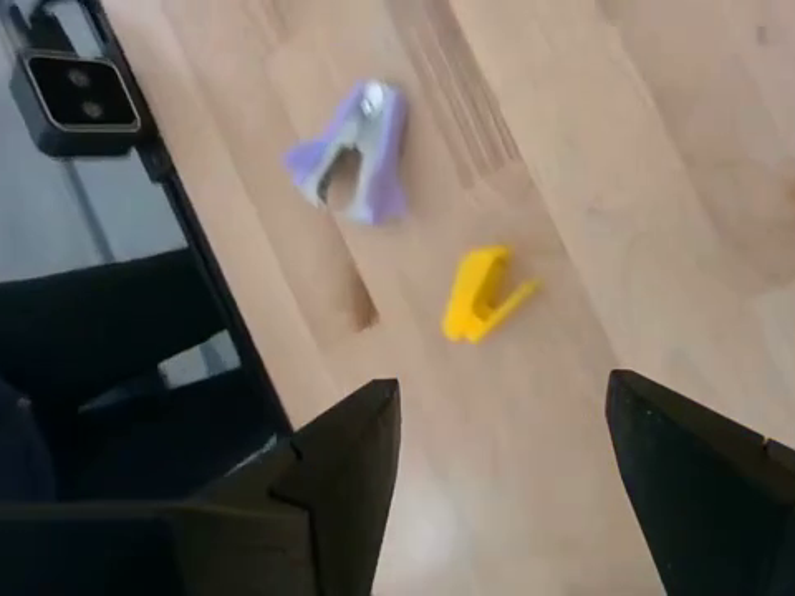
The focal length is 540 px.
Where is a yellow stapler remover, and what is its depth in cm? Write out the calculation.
Location: (482, 297)
Edges: (442, 330), (509, 264)
Size in the image = √((509 − 442)² + (330 − 264)²) = 94 px
Real size ≈ 3.6 cm
Depth = focal length × real size ÷ size in the image = 540 × 3.6 ÷ 94 = 20.7 cm
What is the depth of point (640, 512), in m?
0.09
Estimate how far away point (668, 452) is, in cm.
8.1
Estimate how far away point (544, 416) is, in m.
0.22
